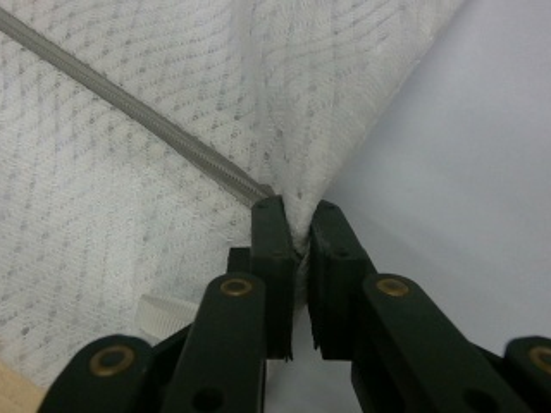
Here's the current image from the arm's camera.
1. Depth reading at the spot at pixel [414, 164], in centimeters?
I'd estimate 13.1 centimeters.
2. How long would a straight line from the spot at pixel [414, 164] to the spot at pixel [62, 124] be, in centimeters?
It's about 12.1 centimeters.
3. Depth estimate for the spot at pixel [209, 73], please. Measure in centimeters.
It's roughly 12.5 centimeters from the lens.
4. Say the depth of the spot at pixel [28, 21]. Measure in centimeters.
Estimated at 12.8 centimeters.
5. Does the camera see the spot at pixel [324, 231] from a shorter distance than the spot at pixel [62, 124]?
Yes.
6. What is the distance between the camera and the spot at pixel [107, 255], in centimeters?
It's about 11.3 centimeters away.
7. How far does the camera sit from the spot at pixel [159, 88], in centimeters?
Around 12.3 centimeters.
